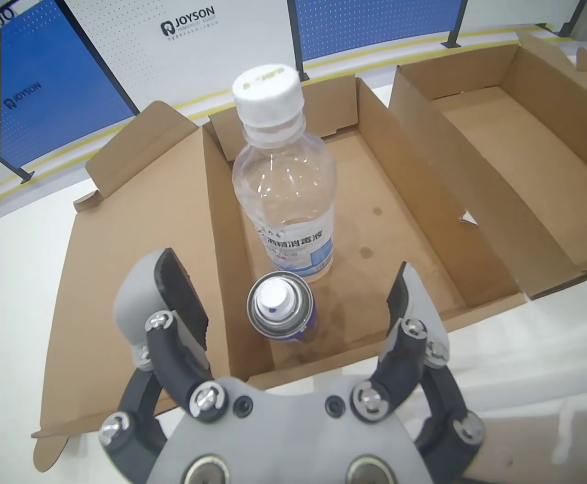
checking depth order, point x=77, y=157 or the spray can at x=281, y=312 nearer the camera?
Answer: The spray can at x=281, y=312
